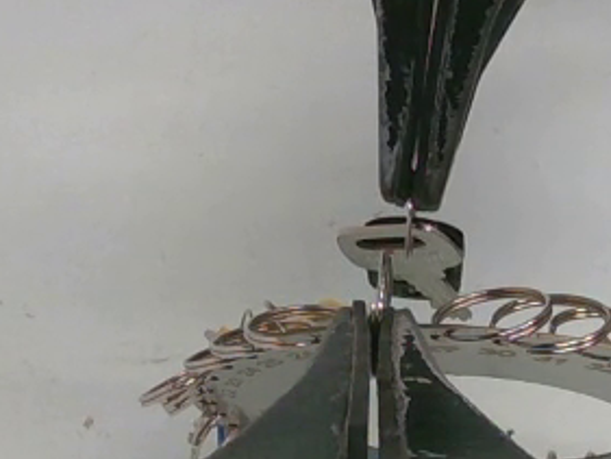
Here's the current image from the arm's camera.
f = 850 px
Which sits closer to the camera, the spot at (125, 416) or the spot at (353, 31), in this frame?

spot at (125, 416)

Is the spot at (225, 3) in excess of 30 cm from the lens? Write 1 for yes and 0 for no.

1

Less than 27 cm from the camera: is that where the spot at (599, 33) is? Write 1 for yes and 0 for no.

0

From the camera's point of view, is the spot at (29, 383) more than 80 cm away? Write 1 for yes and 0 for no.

0

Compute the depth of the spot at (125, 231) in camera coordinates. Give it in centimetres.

38.3

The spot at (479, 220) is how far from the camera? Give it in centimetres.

35.4

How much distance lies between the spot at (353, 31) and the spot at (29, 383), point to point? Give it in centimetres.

21.4

